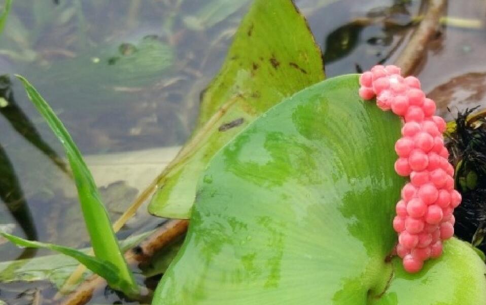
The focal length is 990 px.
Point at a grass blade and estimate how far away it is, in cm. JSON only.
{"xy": [86, 192], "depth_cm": 17.2}
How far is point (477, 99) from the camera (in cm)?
21.1
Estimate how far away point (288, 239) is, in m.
0.155
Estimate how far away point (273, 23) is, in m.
0.200
